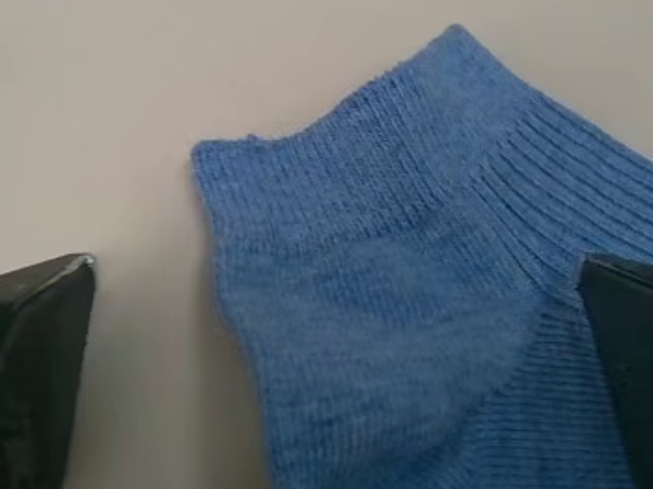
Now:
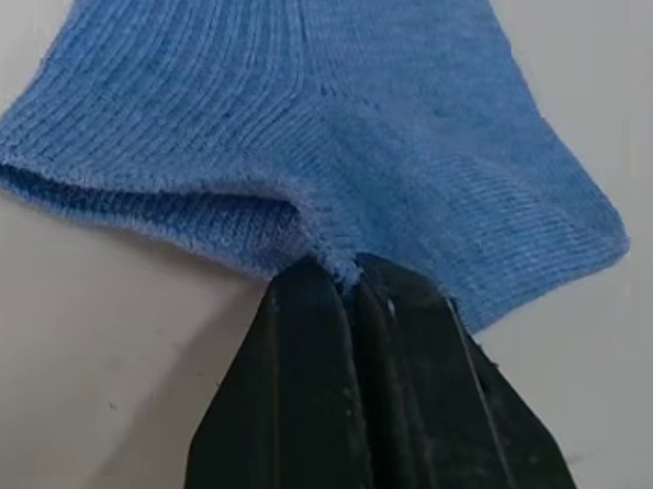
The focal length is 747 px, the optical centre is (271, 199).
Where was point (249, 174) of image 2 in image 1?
moved
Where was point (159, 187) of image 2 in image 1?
moved
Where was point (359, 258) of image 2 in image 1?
moved
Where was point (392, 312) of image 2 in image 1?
on the gripper
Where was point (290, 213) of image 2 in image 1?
moved
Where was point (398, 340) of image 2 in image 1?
on the gripper
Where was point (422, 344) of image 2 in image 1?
on the gripper
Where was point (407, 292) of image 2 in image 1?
on the gripper
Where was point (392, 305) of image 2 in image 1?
on the gripper
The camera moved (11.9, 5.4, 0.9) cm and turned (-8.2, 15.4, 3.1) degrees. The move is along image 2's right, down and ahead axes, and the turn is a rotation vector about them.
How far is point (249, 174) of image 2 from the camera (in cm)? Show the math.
In image 1: it moved, so can't triangulate
Depth: about 10.3 cm
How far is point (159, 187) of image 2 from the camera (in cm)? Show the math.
In image 1: it moved, so can't triangulate
Depth: about 10.2 cm
